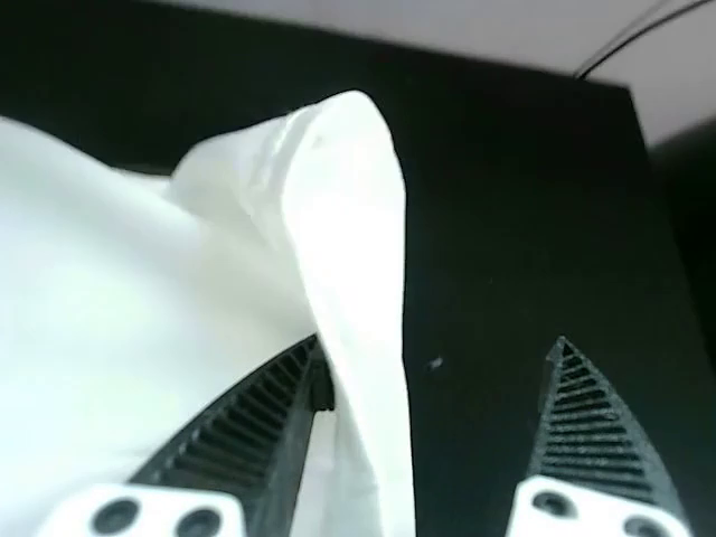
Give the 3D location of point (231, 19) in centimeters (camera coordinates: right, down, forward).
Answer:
(-8.1, -14.5, 29.4)

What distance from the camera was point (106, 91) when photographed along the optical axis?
0.26 metres

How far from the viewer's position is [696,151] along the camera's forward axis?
1.474 ft

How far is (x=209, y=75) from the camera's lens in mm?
279

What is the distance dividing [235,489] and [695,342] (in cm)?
34.7

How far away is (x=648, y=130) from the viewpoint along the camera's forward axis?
454 mm

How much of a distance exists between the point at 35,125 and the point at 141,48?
7.0 cm

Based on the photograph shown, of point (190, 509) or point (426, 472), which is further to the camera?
point (426, 472)

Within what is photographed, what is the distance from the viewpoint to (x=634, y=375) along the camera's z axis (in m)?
0.31

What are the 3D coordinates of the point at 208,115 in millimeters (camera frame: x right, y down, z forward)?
(-86, -82, 270)

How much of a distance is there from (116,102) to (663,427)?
35.6cm

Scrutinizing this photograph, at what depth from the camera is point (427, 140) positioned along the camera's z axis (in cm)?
31.6

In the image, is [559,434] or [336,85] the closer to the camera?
[559,434]

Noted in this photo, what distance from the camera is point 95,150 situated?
0.798 ft

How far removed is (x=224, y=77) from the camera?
0.28m

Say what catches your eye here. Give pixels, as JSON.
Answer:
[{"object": "white shirt", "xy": [336, 224]}]

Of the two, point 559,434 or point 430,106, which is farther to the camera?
point 430,106

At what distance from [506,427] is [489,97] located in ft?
0.71
